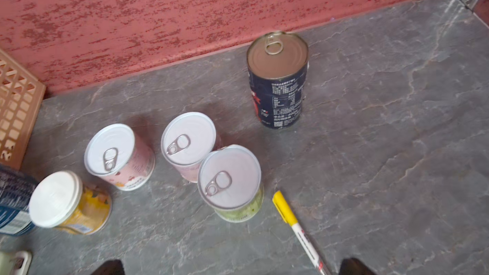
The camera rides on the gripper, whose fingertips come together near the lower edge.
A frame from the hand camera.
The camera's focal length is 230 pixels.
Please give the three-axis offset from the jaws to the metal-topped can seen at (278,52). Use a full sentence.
For the tool tip to get to the metal-topped can seen at (278,52), move it 2.3 inches right, 2.0 inches up and 9.2 inches forward.

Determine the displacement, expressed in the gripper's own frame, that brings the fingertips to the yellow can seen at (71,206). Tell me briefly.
You'd move 7.5 inches left, 4.1 inches down and 6.1 inches forward.

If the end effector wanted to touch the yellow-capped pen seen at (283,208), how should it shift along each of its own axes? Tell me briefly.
Go 2.7 inches right, 4.4 inches down and 6.5 inches forward.

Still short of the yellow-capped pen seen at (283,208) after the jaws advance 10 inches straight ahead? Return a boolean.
false

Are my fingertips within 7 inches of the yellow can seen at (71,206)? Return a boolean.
false

